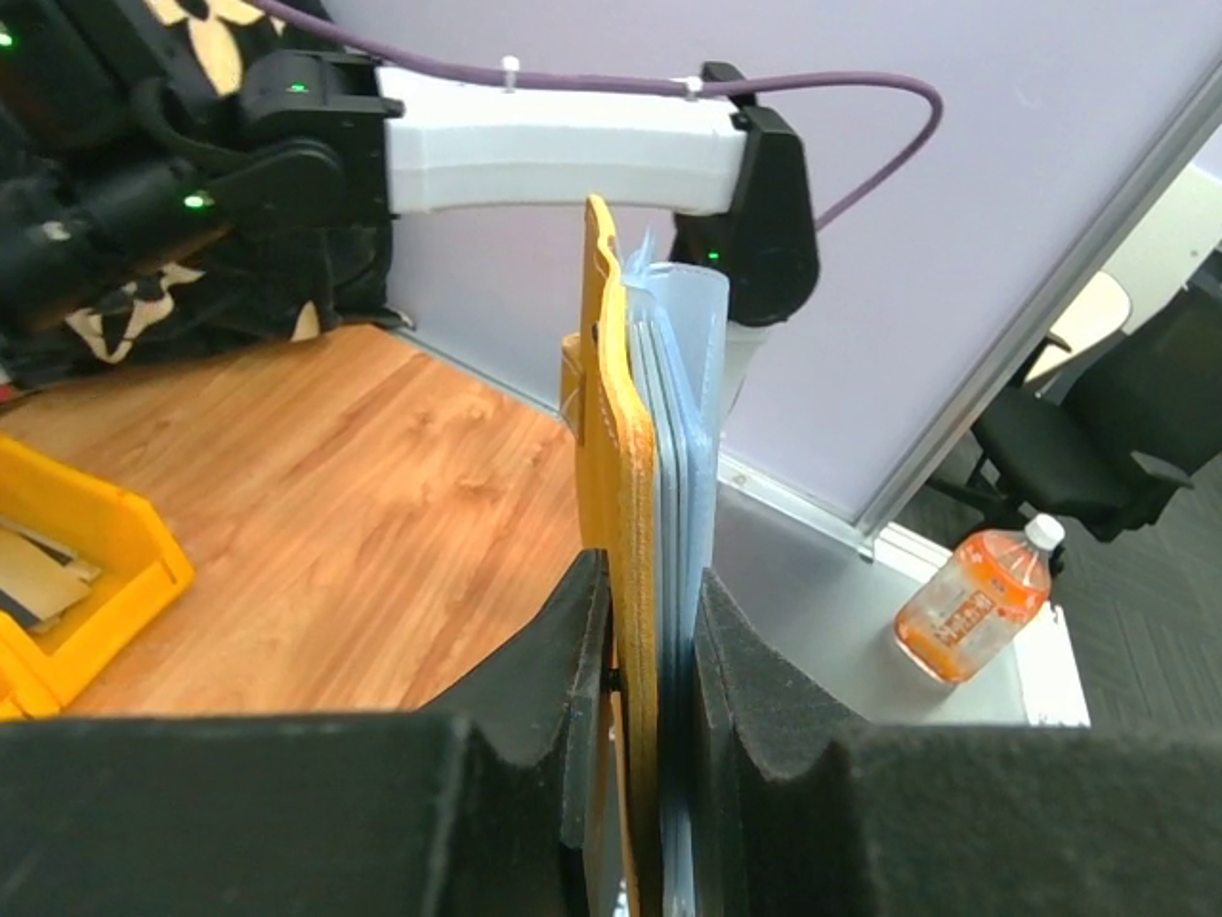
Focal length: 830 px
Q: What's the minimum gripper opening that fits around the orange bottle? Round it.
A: The orange bottle: about 0.09 metres.
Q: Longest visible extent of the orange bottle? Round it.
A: It's 0.20 metres long.
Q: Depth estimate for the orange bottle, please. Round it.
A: The camera is 0.79 metres from the orange bottle.
